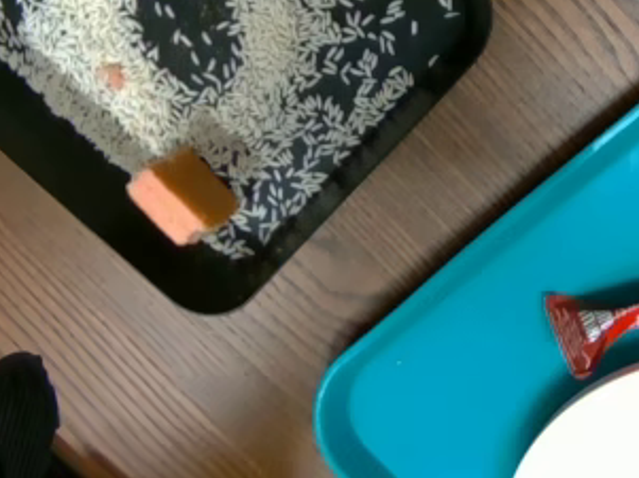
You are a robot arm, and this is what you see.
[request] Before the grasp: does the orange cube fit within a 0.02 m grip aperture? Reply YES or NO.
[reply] NO
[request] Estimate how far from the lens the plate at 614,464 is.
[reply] around 0.325 m
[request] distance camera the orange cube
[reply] around 0.288 m
